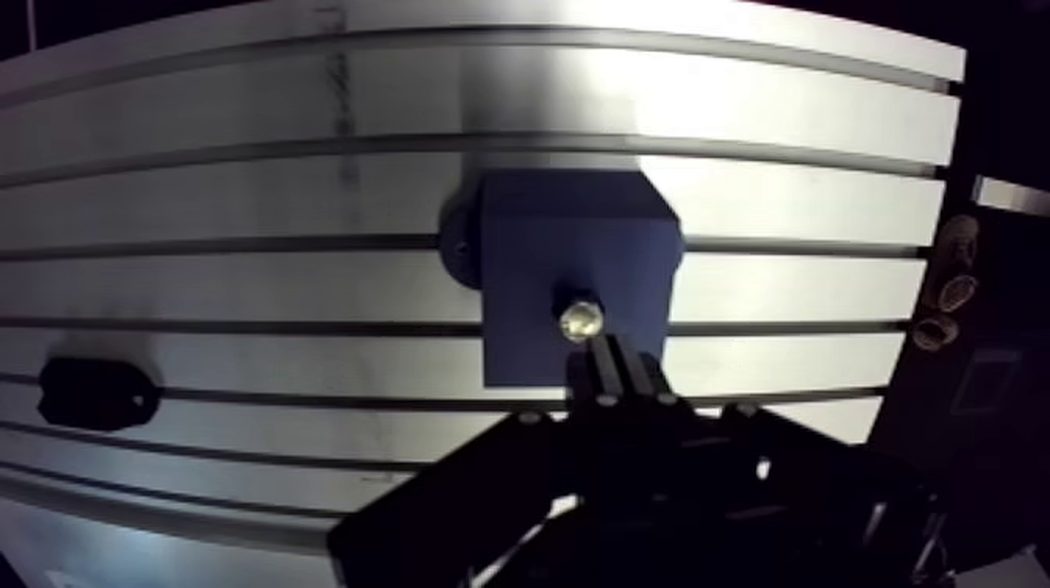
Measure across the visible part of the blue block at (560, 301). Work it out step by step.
Actual size ≈ 9.4 cm
Edges: (560, 169), (560, 387)
Size in pixels = 387 − 169 = 218 px
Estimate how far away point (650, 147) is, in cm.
27.7
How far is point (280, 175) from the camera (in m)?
0.28
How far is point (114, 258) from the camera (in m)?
0.30
